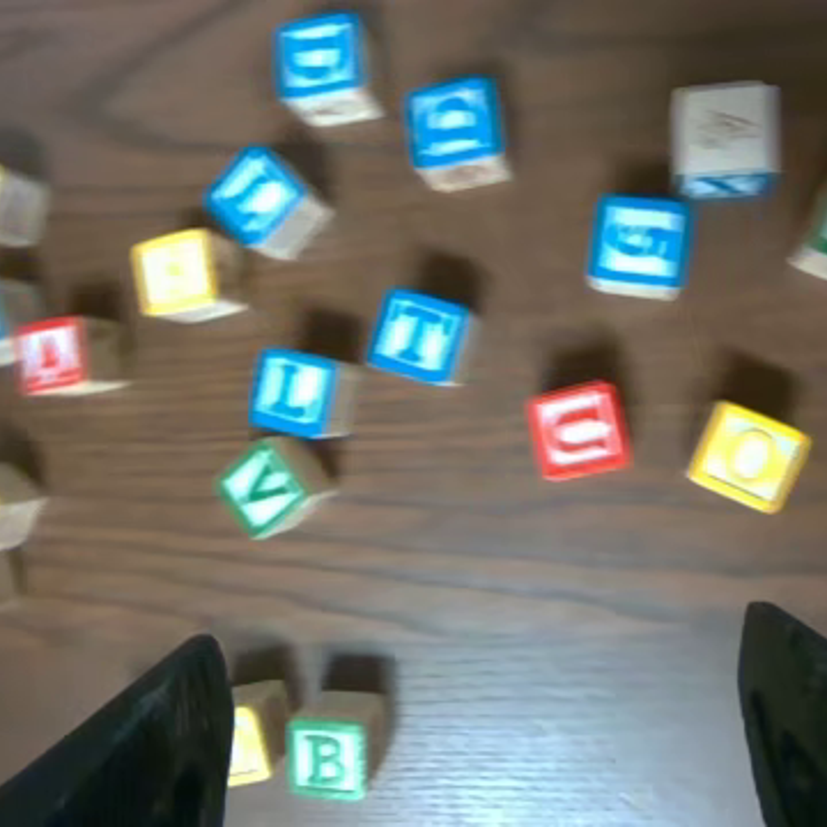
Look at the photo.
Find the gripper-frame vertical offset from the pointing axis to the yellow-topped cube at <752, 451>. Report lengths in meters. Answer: down 0.05m
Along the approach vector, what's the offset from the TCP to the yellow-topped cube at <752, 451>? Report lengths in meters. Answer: 0.15m
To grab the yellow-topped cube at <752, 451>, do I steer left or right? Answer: right
